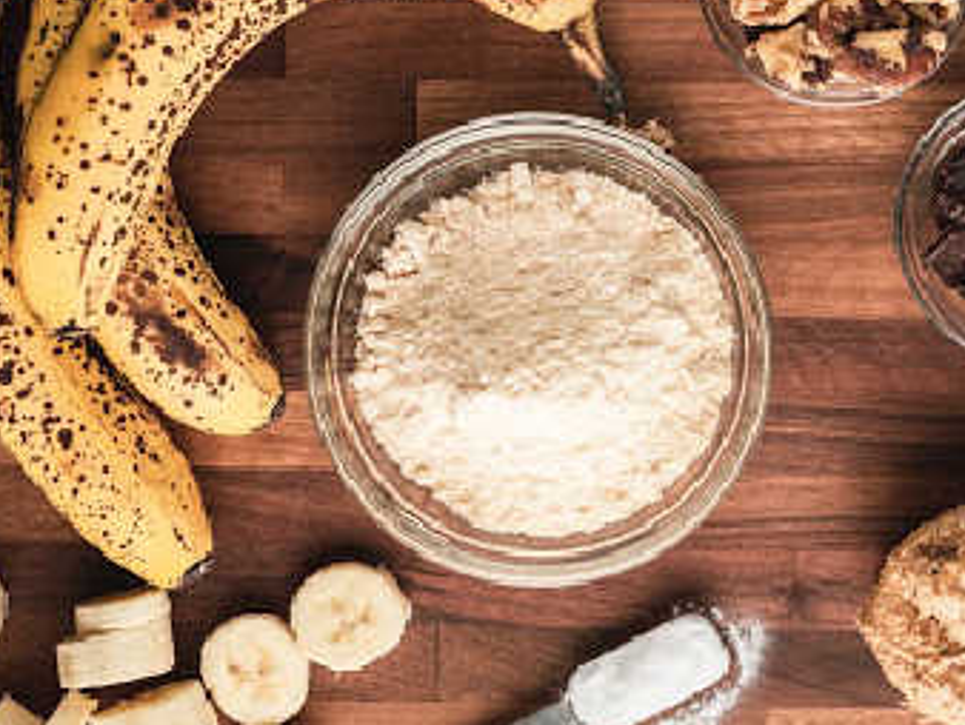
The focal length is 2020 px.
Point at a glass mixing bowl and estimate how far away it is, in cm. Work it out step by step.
Location: (455, 178)
Edge pixels: (501, 121), (558, 583)
Span in the image = sqrt((558 - 501)^2 + (583 - 121)^2) = 466 px
True span: about 12.8 cm
Distance = focal length * true span / span in the image = 2020 * 12.8 / 466 = 55.5 cm
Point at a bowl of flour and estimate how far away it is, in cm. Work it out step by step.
Location: (535, 349)
Edge pixels: (478, 121), (598, 578)
Span in the image = sqrt((598 - 478)^2 + (578 - 121)^2) = 472 px
True span: about 12.7 cm
Distance = focal length * true span / span in the image = 2020 * 12.7 / 472 = 54.4 cm
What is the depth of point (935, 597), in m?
0.547
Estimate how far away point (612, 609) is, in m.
0.579
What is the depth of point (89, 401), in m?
0.538
